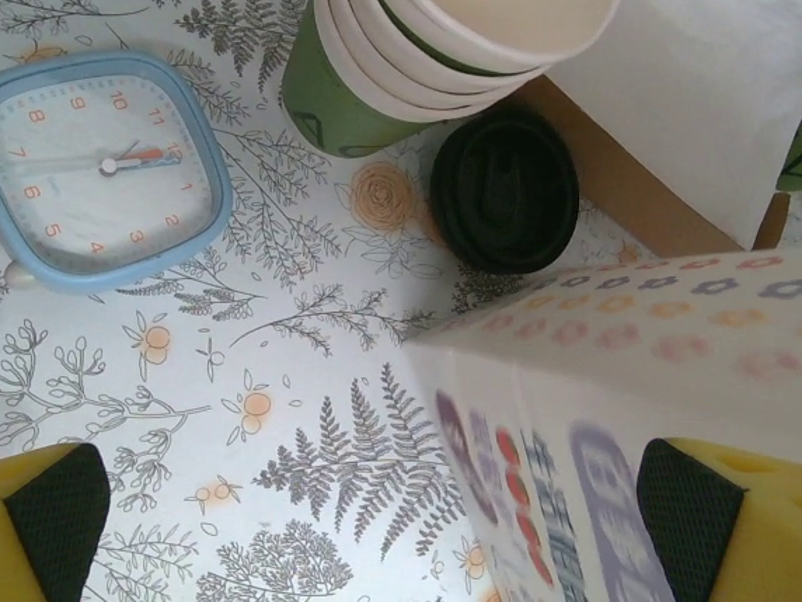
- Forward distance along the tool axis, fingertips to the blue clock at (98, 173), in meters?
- 0.147 meters
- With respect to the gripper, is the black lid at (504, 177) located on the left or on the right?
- Right
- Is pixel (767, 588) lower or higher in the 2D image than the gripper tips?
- Lower
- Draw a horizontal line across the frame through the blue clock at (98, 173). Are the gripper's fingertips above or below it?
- Below
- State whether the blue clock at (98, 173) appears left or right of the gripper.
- Left
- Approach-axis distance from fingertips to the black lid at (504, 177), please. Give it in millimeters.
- 228 millimeters
